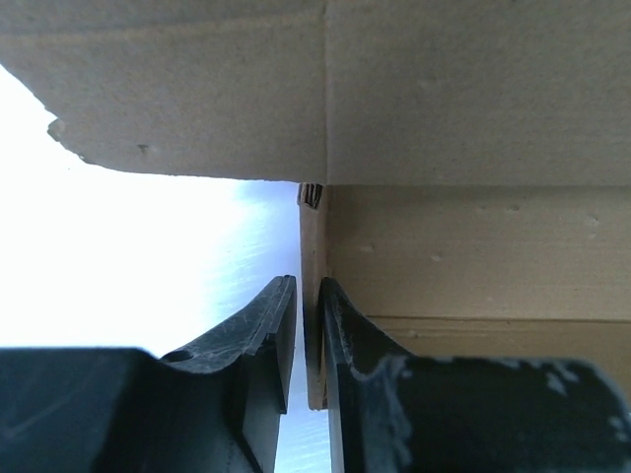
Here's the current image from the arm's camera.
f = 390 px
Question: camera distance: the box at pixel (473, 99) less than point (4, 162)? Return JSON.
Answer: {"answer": true}

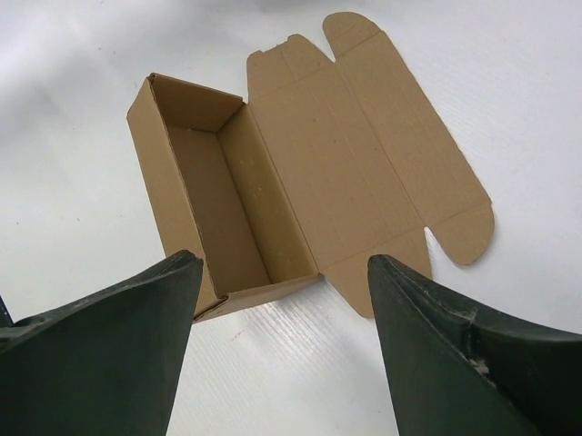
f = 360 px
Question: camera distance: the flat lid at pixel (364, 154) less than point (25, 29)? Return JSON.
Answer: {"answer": true}

